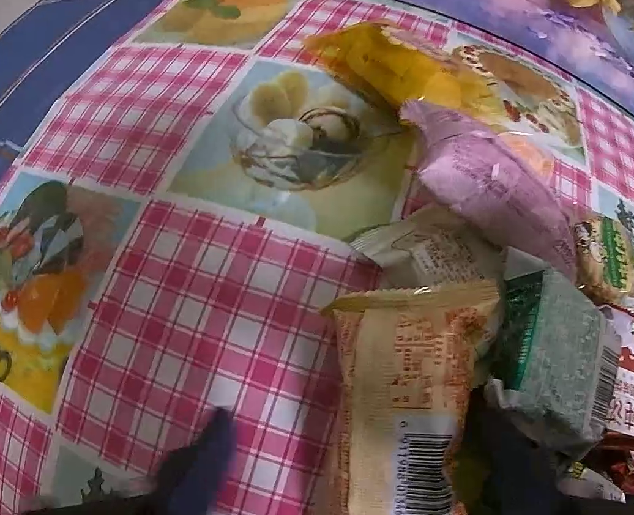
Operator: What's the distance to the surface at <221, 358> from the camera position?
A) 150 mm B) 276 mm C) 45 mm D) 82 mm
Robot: A
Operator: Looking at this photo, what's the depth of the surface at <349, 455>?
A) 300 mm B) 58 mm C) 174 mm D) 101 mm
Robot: D
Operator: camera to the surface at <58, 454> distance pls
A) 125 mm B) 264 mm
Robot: A
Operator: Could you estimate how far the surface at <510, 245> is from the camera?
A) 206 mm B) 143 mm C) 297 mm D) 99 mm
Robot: B
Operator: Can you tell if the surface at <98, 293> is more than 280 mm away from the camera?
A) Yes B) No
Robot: B
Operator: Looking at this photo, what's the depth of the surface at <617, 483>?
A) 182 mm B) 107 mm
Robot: B
